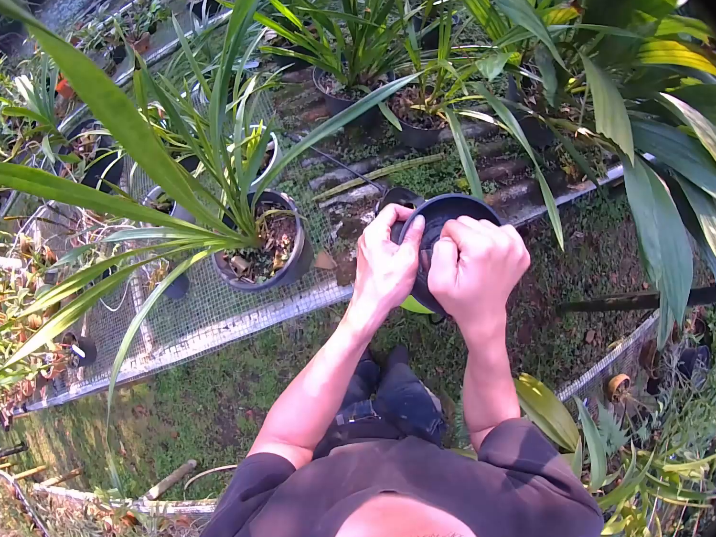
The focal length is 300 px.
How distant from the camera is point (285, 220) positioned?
2.092ft

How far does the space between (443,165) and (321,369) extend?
0.637m

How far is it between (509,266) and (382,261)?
0.131 m

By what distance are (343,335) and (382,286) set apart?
0.073m

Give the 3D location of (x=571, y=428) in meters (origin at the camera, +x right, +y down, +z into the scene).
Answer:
(0.518, 0.369, 0.481)

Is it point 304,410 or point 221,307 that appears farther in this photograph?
point 221,307

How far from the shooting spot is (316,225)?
2.451 feet

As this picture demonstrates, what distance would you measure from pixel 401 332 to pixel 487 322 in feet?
3.703

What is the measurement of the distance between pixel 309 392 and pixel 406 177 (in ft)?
1.926

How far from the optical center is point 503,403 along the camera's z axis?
0.323 meters

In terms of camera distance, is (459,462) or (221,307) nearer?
(459,462)

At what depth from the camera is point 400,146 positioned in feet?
2.500

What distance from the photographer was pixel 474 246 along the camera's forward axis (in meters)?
0.240

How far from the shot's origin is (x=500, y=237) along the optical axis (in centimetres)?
24.2

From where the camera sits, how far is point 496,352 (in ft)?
0.958

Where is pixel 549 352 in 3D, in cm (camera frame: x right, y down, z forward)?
(104.9, 43.7, 130.3)

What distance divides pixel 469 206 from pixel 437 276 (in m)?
0.138

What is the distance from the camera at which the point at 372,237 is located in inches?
12.74

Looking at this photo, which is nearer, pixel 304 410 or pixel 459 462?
pixel 459 462

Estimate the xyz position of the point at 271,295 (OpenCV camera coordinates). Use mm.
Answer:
(-226, 70, 746)

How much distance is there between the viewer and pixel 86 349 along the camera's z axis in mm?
653

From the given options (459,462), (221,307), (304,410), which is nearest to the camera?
(459,462)

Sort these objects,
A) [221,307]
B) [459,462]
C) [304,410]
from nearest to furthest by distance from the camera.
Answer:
[459,462]
[304,410]
[221,307]
